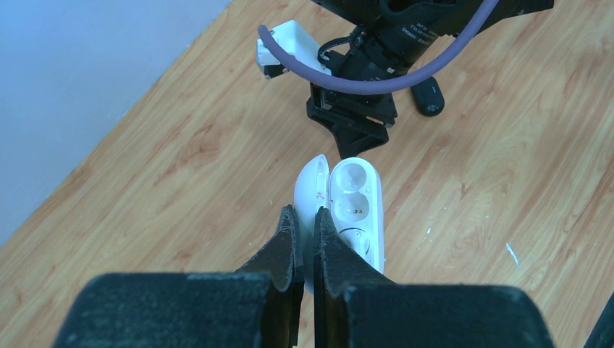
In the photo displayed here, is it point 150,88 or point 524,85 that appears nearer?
point 524,85

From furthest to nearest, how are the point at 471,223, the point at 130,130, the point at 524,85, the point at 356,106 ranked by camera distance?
the point at 130,130
the point at 524,85
the point at 471,223
the point at 356,106

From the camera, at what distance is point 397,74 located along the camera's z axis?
11.26 inches

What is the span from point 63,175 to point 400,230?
0.521 meters

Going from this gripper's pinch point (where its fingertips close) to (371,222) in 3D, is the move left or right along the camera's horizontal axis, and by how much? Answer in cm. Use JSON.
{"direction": "right", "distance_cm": 2.7}

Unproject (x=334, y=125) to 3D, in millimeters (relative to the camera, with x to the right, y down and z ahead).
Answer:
(23, -55, 334)

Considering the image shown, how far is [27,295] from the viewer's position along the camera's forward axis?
449 millimetres

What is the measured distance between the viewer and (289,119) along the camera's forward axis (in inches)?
19.02

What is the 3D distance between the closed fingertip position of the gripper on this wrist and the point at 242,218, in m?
0.317

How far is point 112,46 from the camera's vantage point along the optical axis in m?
0.436

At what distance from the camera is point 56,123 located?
1.426 feet

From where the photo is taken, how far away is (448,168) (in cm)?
43.7

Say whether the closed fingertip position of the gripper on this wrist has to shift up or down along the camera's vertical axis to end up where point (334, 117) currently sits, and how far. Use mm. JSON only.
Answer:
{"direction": "up", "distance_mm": 77}

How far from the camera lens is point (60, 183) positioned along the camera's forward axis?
49.1 centimetres

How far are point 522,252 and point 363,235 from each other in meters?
0.367

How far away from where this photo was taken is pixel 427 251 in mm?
410

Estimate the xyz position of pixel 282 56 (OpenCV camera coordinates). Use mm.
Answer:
(-27, -104, 270)

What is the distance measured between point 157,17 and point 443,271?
0.544m

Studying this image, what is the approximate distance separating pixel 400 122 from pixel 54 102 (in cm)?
48.0

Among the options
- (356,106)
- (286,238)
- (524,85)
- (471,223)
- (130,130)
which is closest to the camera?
(286,238)

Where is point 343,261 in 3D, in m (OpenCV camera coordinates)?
(0.008, 0.023, 0.085)

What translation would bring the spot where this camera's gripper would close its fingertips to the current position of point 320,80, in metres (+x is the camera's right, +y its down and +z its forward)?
(0.008, -0.102, 0.123)

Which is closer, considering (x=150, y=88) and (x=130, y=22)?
(x=130, y=22)

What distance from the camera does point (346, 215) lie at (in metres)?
0.139

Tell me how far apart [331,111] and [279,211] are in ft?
0.615

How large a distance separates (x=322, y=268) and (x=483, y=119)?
457 millimetres

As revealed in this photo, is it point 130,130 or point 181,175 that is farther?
point 130,130
